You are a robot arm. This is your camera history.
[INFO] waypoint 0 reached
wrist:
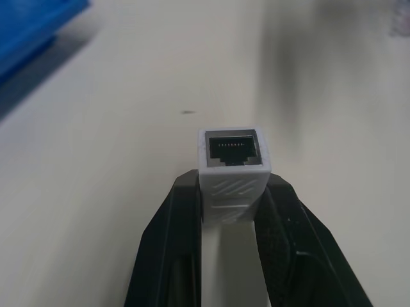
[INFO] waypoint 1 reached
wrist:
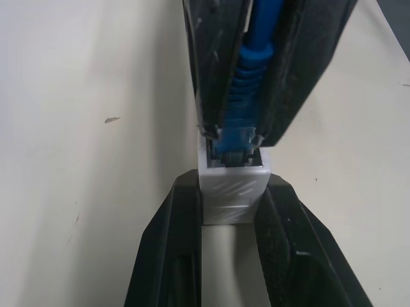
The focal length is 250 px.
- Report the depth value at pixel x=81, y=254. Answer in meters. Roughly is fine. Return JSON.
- {"result_m": 0.09}
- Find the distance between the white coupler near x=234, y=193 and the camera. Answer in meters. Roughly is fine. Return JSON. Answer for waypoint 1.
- {"result_m": 0.08}
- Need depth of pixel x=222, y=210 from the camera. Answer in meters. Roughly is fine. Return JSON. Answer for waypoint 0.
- {"result_m": 0.09}
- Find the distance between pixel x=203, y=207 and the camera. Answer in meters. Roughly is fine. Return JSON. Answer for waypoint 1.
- {"result_m": 0.08}
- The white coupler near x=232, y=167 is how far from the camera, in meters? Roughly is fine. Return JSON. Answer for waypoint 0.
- {"result_m": 0.07}
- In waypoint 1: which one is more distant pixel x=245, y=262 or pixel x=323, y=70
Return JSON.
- {"result": "pixel x=245, y=262"}
